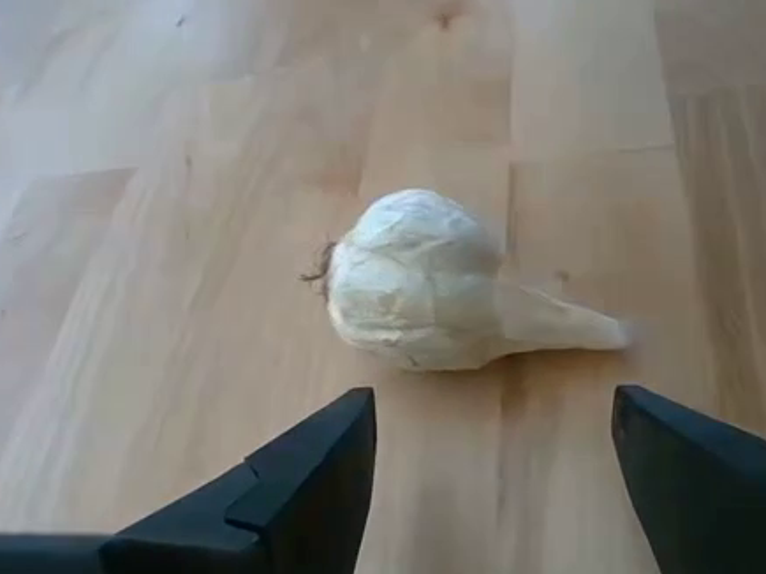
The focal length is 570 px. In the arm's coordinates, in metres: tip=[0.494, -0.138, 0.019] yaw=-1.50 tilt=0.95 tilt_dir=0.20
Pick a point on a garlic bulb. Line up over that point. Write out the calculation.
Garlic bulb: pixel (425, 309)
Going straight down, the gripper lands at: (502, 458)
Gap right in the picture ≈ -0.011 m
Gap up in the picture ≈ 0.022 m
Picture right, in the arm's axes = (cos(yaw), sin(yaw)) = (cos(-1.50), sin(-1.50)) = (0.071, -0.997)
Picture up, in the arm's axes = (-sin(yaw), cos(yaw)) = (0.997, 0.071)
Move = gap right × picture right + gap up × picture up = -0.011 × (0.071, -0.997) + 0.022 × (0.997, 0.071) = (0.021, 0.013) m
Goal = tip + move = (0.494, -0.138) + (0.021, 0.013) = (0.515, -0.125) m
Length of the move = √(0.021² + 0.013²) = 0.025 m
Lined up already (within 0.02 m)? 0.025 ≥ 0.02, so no
